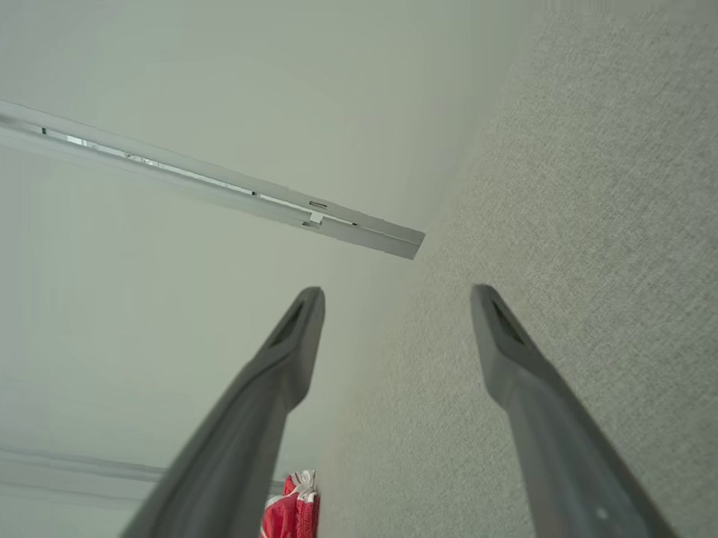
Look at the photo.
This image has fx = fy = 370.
Am I right that the spot at pixel (x=311, y=248) is closer to the camera than the spot at pixel (x=312, y=430), or not? Write 1 for yes and 0 for no.
Answer:
1
checking depth order, the spot at pixel (x=404, y=317) or the spot at pixel (x=243, y=169) nearer the camera? Tell me briefly.
Answer:
The nearer one is the spot at pixel (x=404, y=317).
What's the distance to the spot at pixel (x=103, y=209) from the camera position in cm? Tell me briefly.
Answer:
Approximately 78.1cm.
From this vantage point, how far off is the spot at pixel (x=218, y=324) in cm? Tell me briefly.
Answer:
Estimated at 93.7cm.
